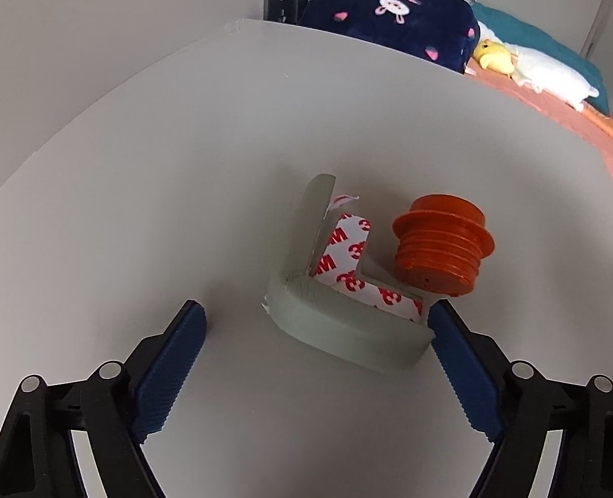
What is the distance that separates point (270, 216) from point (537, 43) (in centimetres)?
182.6

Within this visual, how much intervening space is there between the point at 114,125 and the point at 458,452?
28.2 cm

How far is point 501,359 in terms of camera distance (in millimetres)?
75

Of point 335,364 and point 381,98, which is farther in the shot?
point 381,98

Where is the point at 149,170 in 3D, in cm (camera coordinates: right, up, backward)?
(-9.3, 4.5, -16.6)

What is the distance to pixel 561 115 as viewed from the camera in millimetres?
908

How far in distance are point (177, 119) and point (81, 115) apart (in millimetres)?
101

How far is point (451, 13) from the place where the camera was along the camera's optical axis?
1.140ft

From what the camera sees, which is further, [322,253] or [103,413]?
[322,253]

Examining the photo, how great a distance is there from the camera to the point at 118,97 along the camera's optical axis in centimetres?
21.1

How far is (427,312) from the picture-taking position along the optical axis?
0.130m

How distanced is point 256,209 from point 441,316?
10.0 centimetres

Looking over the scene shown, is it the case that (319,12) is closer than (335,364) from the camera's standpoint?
No

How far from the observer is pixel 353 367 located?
0.117 m

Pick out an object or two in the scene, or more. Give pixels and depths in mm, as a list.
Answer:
- white table (112, 209): 149 mm
- grey corner guard (343, 307): 97 mm
- orange plug (443, 248): 112 mm

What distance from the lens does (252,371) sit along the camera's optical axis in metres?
0.114

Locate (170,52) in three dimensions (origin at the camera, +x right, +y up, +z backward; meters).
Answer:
(-0.144, 0.201, -0.260)

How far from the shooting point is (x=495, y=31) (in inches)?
43.24
